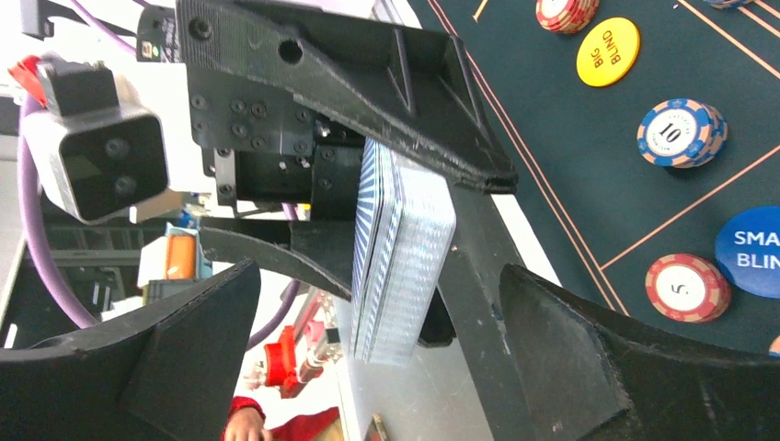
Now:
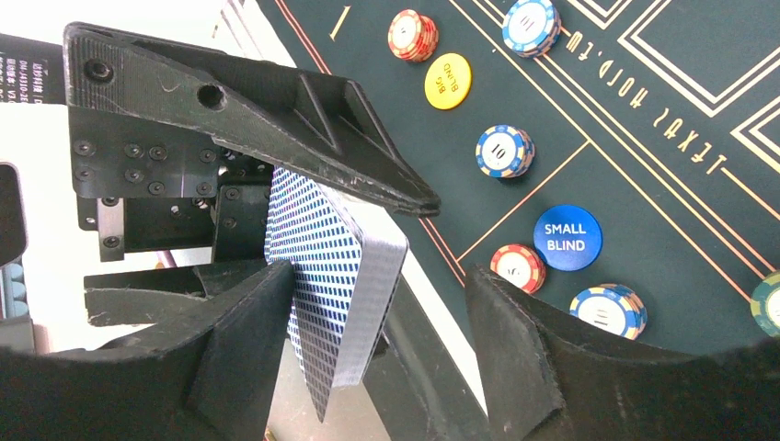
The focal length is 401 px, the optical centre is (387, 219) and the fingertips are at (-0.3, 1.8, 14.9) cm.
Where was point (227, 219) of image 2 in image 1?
[323, 179]
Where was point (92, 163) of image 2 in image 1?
[205, 117]
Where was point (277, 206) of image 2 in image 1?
[365, 170]
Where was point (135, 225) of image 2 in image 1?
[248, 177]
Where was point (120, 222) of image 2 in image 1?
[232, 173]
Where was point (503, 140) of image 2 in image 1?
[679, 117]
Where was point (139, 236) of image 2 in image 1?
[251, 187]
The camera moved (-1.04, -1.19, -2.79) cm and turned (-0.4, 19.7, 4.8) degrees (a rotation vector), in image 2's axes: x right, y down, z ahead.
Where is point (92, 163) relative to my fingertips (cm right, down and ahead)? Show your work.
Same point in image 1: (205, 117)
Lens distortion: small
Without the rotation = (205, 117) rotated by (0.4, -19.7, -4.8) degrees = (-14, 112)
Parallax in x = -14 - 92 = -106 px
Pixels from centre = -14 - 387 = -401 px
Depth = (focal length * move right - pixels from centre * move ahead) / parallax = (401 * (-1.04) - (-401) * (-2.79)) / (-106) = (-417.04 - 1118.79) / (-106) = -1535.83 / (-106) = 14.5 cm
Right of the camera = (x - centre x) * depth / focal length = (92 - 387) * 14.5 / 401 = -10.7 cm
Down from the camera = (y - centre y) * depth / focal length = (163 - 219) * 14.5 / 401 = -2.0 cm
From the fingertips = (right, down, depth) - fingertips = (-10.7, -2.0, 14.5) - (-0.3, 1.8, 14.9) = (-10.4, -3.8, -0.4) cm
Is that point where the fingertips would close? no
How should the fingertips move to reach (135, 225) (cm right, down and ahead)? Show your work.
Same point in image 1: (248, 177)
Lens distortion: small
Without the rotation = (248, 177) rotated by (0.4, -19.7, -4.8) degrees = (60, 186)
Parallax in x = 60 - 135 = -75 px
Pixels from centre = 60 - 387 = -327 px
Depth = (focal length * move right - pixels from centre * move ahead) / parallax = (401 * (-1.04) - (-327) * (-2.79)) / (-75) = (-417.04 - 912.33) / (-75) = -1329.37 / (-75) = 17.7 cm
Right of the camera = (x - centre x) * depth / focal length = (135 - 387) * 17.7 / 401 = -11.1 cm
Down from the camera = (y - centre y) * depth / focal length = (225 - 219) * 17.7 / 401 = 0.3 cm
From the fingertips = (right, down, depth) - fingertips = (-11.1, 0.3, 17.7) - (-0.3, 1.8, 14.9) = (-10.8, -1.5, 2.8) cm
Is that point where the fingertips would close? no
